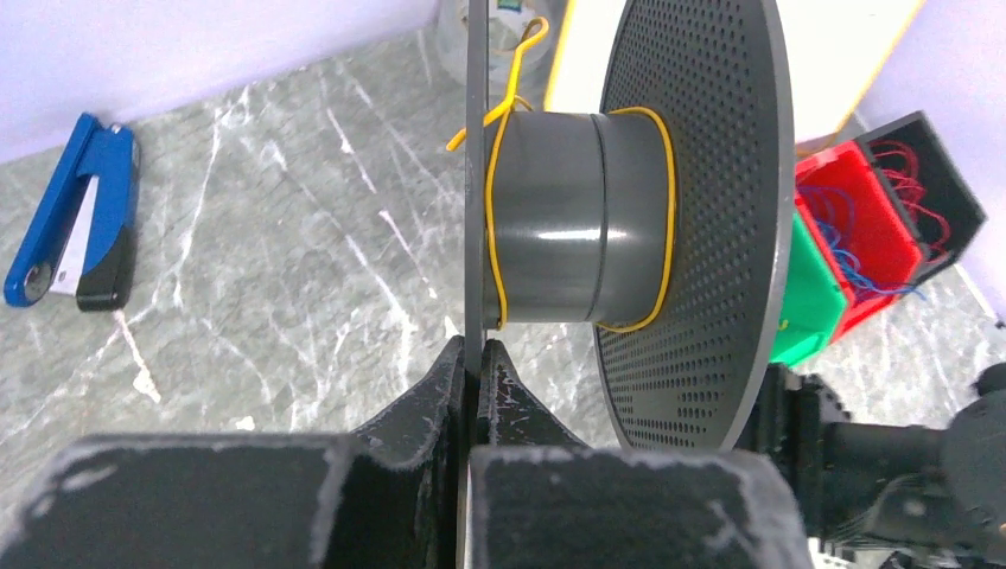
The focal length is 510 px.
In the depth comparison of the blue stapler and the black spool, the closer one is the black spool.
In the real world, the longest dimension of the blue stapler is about 13.3 centimetres.
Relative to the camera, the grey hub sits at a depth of 15.9 centimetres.
